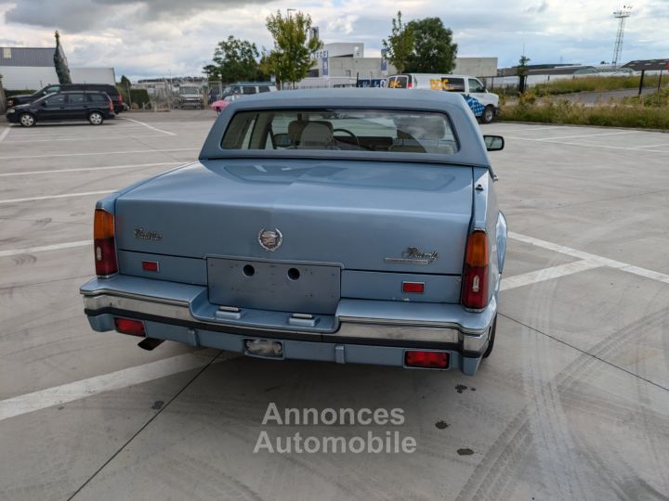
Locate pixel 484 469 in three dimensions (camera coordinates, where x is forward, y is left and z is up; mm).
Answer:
(2475, -700, -1025)

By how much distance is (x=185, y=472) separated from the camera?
8.07ft

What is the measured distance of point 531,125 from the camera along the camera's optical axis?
73.6ft

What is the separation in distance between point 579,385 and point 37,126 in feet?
84.7

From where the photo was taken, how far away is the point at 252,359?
350 cm

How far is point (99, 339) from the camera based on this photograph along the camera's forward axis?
3773 millimetres

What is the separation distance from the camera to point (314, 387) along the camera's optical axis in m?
3.16

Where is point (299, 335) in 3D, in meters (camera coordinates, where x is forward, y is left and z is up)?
(2.46, 0.16, -0.39)

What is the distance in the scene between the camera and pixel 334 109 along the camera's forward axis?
3.59 m

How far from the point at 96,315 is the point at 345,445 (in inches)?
57.2

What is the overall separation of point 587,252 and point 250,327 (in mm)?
4371

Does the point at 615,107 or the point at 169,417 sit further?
the point at 615,107

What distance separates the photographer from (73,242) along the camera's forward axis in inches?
238

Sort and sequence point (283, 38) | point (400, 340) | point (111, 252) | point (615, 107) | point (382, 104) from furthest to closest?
point (283, 38) > point (615, 107) > point (382, 104) > point (111, 252) > point (400, 340)

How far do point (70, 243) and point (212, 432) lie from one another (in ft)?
13.6

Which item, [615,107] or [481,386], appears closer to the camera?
[481,386]

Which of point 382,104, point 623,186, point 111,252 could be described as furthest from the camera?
point 623,186

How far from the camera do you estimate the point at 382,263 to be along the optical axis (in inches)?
95.4

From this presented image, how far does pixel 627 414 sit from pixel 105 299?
2858 millimetres

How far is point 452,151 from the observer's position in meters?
3.39

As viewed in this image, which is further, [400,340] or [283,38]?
[283,38]

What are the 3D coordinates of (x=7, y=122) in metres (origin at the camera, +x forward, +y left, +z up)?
(24.98, 15.38, 6.02)

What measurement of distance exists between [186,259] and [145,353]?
1.27 m
